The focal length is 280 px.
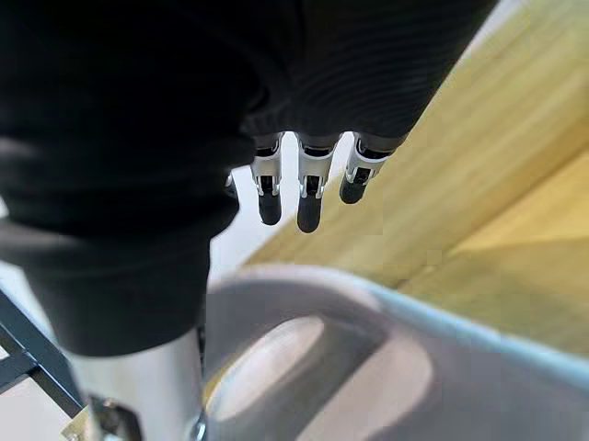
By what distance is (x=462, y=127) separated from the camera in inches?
5.44

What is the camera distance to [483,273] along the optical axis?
12.0 centimetres

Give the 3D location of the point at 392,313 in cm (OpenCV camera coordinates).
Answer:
(4.8, 3.7, 12.7)

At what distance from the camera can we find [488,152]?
0.450 feet

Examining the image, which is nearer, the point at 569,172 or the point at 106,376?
the point at 106,376

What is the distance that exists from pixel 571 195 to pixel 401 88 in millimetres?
108

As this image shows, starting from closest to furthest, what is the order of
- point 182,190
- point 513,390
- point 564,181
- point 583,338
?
point 182,190 < point 583,338 < point 513,390 < point 564,181

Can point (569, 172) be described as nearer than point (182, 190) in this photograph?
No

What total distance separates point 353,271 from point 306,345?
2.40 inches

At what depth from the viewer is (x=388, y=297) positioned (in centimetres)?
15.1

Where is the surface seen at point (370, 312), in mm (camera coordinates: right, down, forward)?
(41, 39, 136)

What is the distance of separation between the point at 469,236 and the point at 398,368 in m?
0.08

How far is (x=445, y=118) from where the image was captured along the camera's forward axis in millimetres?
140

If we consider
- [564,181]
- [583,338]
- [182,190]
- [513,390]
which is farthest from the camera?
[564,181]

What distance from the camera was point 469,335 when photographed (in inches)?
3.94

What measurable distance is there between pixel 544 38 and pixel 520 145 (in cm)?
4.9

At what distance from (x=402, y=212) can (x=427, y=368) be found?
0.08m

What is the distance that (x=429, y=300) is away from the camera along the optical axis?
0.437ft

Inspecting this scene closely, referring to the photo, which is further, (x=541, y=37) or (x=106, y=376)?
(x=541, y=37)

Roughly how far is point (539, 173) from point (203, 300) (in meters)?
0.16

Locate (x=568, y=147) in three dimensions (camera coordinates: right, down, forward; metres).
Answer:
(0.132, -0.040, 0.128)

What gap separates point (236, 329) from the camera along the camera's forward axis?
7.09 inches

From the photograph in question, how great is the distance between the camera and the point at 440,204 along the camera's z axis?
0.15m
